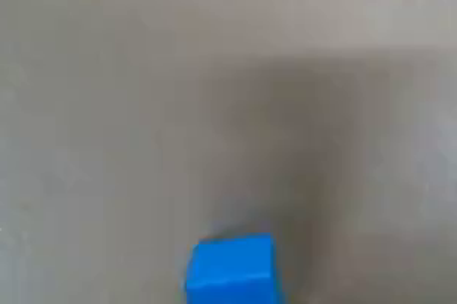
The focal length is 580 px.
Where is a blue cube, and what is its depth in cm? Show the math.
Location: (232, 289)
Edge pixels: (189, 303), (280, 287)
Size in pixels = √((280 - 189)² + (303 - 287)²) = 92 px
Actual size ≈ 1.9 cm
Distance from the camera = focal length × actual size / size in pixels = 580 × 1.9 / 92 = 12.0 cm
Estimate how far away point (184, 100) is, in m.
0.13
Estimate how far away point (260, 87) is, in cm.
13.1
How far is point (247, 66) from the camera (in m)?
0.13
